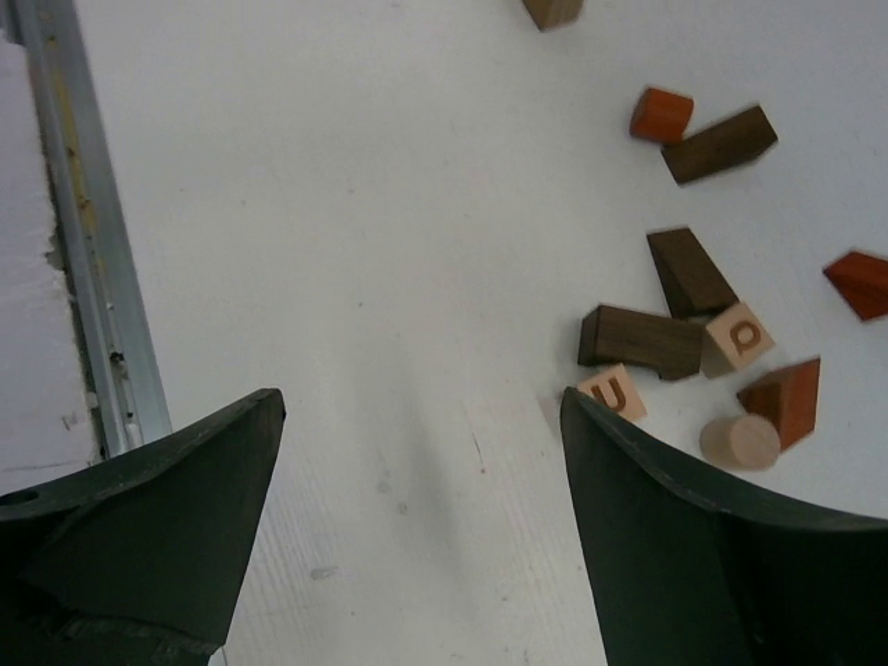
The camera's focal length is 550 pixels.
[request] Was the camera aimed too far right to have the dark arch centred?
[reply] No
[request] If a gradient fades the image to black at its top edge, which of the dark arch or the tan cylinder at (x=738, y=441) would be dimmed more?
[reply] The dark arch
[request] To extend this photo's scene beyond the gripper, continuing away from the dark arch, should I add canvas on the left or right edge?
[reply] Left
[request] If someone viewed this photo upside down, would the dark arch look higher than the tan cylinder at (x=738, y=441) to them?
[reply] No
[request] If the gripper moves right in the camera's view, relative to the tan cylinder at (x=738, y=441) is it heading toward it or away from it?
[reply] Toward it
